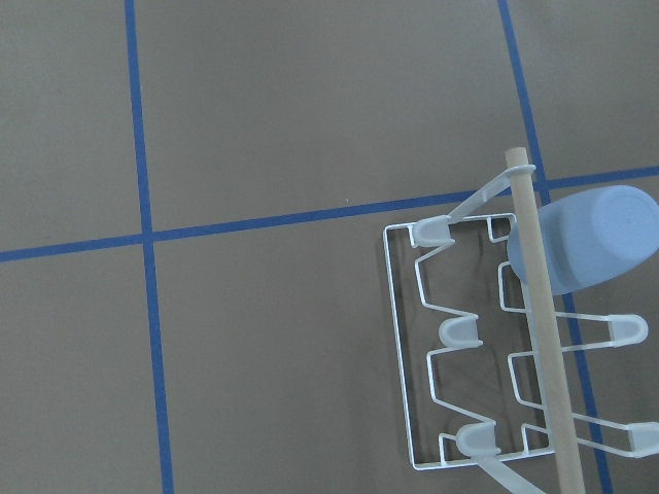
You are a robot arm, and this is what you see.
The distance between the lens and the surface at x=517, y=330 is 47 centimetres.
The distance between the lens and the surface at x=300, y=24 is 52 centimetres.
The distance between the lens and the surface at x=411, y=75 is 51 centimetres.
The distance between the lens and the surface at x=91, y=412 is 45 centimetres.
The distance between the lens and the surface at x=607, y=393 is 46 centimetres.
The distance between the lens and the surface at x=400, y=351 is 46 centimetres.
